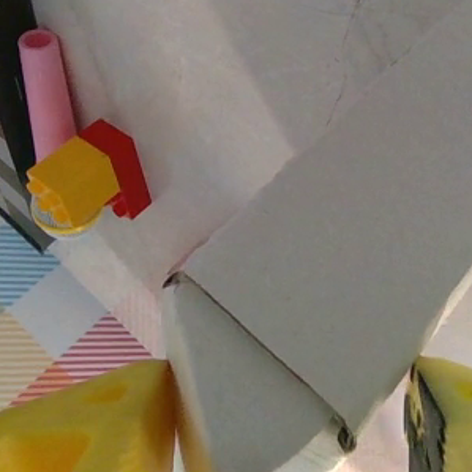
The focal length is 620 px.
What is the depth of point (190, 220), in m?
0.406
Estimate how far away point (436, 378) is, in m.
0.081
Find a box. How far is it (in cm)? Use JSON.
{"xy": [299, 316], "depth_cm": 8.5}
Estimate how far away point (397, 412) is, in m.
0.382
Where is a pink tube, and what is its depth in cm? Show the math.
Position in the image: (51, 111)
Edge pixels: (27, 96), (66, 90)
Size in pixels = sqrt((66 - 27)^2 + (96 - 90)^2) = 39 px
Actual size ≈ 2.3 cm
Distance = focal length * actual size / size in pixels = 620 * 2.3 / 39 = 36.6 cm
